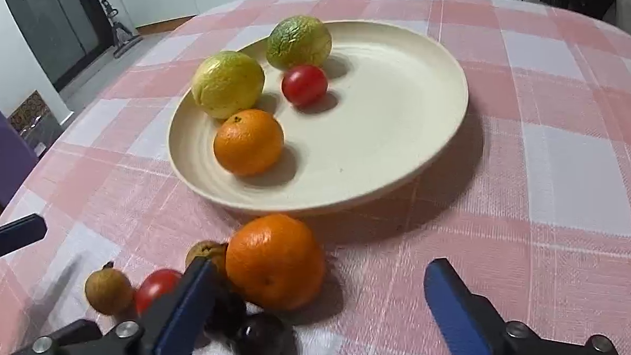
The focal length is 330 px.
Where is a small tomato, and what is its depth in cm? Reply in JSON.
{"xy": [304, 85], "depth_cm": 22.2}
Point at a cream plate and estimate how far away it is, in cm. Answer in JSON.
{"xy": [385, 112], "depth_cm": 21.7}
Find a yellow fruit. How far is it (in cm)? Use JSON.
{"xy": [228, 83], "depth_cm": 21.5}
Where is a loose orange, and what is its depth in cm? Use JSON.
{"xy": [276, 263], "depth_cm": 12.5}
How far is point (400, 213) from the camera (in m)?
0.168
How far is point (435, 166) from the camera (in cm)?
18.4
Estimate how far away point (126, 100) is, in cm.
33.1
